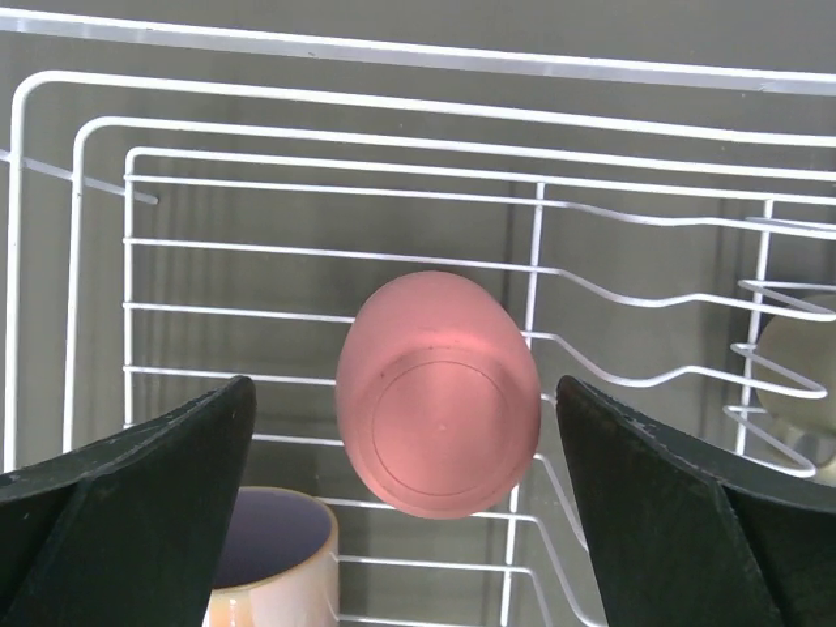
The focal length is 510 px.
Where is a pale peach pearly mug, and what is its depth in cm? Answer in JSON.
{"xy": [439, 384], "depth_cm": 13.4}
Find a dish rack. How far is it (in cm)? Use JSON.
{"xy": [425, 173], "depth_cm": 25.7}
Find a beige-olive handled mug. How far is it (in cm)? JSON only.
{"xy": [277, 578], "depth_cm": 17.6}
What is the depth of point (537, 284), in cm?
26.4
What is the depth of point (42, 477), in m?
0.077
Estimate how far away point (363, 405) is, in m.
0.136
